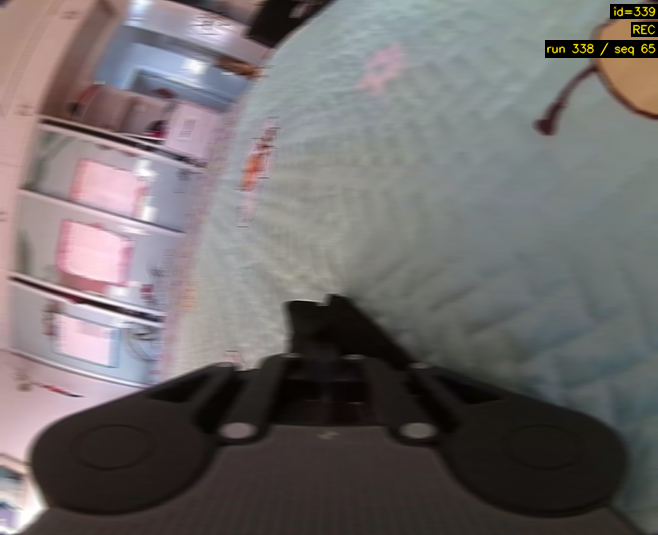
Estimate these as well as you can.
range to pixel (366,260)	5.7 inches
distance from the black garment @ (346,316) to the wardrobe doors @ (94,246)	97.3 inches
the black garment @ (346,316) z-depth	5.6 inches
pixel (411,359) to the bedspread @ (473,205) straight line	2.4 inches
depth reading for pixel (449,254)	4.1 inches
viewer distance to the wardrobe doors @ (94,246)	71.5 inches
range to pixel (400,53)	6.1 inches
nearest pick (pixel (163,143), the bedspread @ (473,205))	the bedspread @ (473,205)
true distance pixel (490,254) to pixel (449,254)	0.7 inches
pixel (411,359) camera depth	4.4 inches
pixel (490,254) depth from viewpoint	3.6 inches
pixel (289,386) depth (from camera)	3.6 inches
